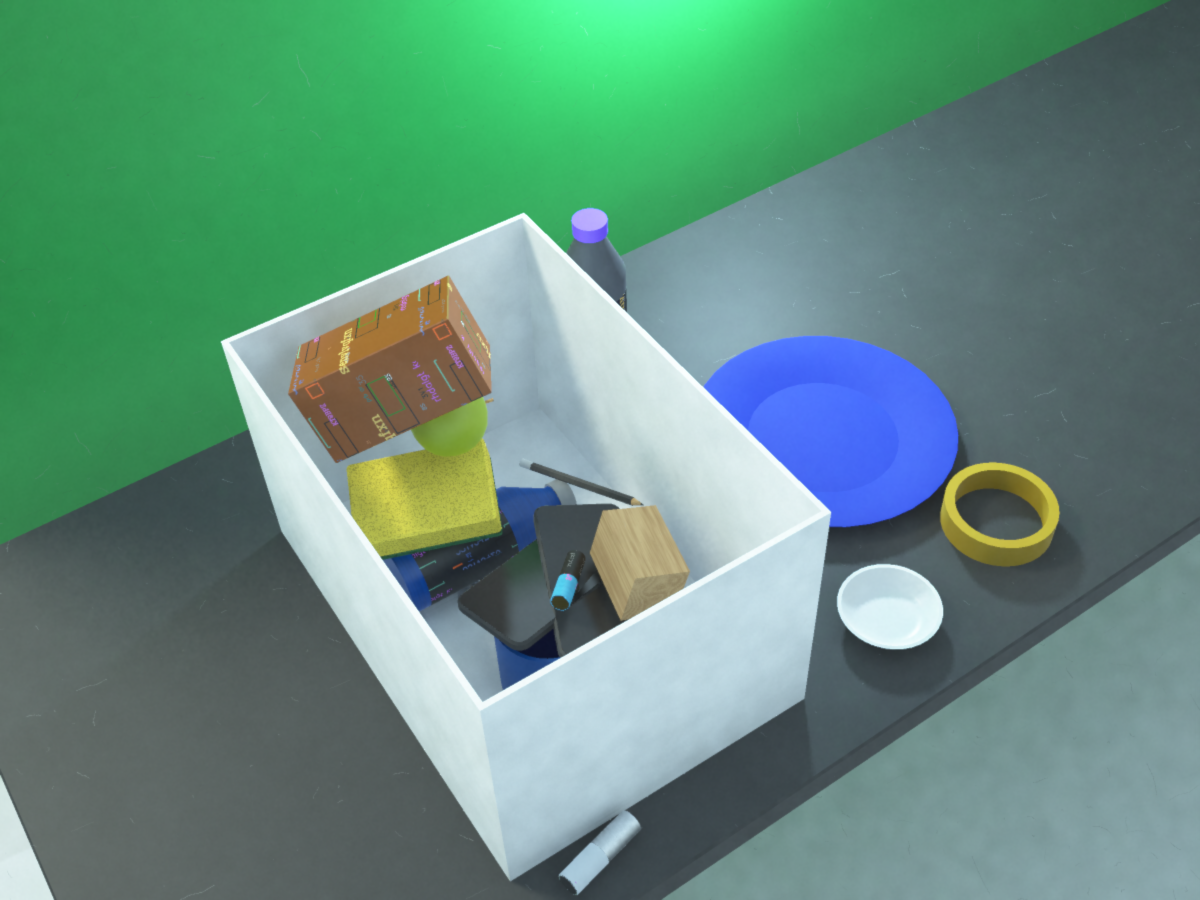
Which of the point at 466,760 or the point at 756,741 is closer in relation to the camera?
the point at 466,760

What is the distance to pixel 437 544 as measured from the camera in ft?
3.489

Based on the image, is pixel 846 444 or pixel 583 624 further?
pixel 846 444

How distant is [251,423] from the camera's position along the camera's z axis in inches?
41.61

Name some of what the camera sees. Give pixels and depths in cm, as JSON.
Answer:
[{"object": "battery", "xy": [568, 580], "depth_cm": 98.0}]

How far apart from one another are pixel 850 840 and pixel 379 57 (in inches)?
40.42

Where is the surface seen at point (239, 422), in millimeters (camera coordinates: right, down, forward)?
(-371, -28, 1419)

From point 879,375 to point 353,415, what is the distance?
518 mm

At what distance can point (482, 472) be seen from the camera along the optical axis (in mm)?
1059

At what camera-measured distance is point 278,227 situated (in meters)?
1.297

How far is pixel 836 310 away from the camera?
1.340 meters

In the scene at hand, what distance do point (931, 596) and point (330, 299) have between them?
1.709ft

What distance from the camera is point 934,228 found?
4.658 ft

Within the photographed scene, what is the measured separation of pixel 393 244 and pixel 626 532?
54.0 centimetres

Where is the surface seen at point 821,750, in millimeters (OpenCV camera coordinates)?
(163, 221, 1015)

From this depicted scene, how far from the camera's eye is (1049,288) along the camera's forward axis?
1352mm

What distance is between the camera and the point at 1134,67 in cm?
160.8

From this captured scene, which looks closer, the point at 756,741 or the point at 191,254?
the point at 756,741
